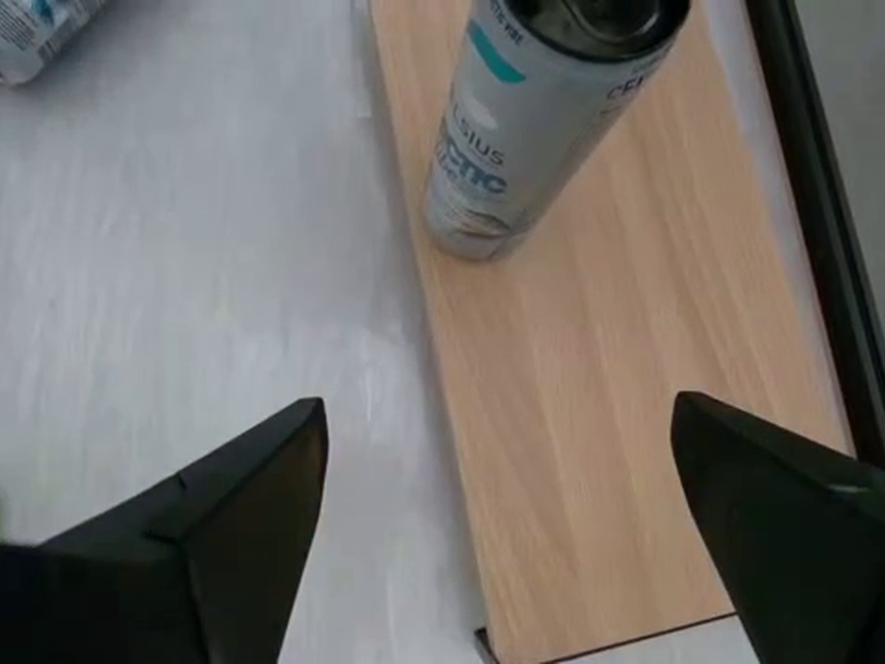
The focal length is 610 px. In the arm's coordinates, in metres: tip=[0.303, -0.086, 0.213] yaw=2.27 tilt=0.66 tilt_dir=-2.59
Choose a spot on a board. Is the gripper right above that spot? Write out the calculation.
Board: at (635, 310)
Spot straight below the gripper: (418, 486)
Gap right in the image ≈ 0.108 m
Gap up in the image ≈ 0.086 m
Image right, in the arm's axes = (cos(yaw), sin(yaw)) = (cos(2.27), sin(2.27)) = (-0.644, 0.765)
Image up, in the arm's axes = (-sin(yaw), cos(yaw)) = (-0.765, -0.644)
Move = gap right * image right + gap up * image up = 0.108 * (-0.644, 0.765) + 0.086 * (-0.765, -0.644) = (-0.135, 0.027) m
New position = tip + move = (0.303, -0.086) + (-0.135, 0.027) = (0.168, -0.059) m
Length of the move = sqrt((-0.135)^2 + 0.027^2) = 0.138 m
Lined up (within 0.02 m)? 0.138 >= 0.02, so no
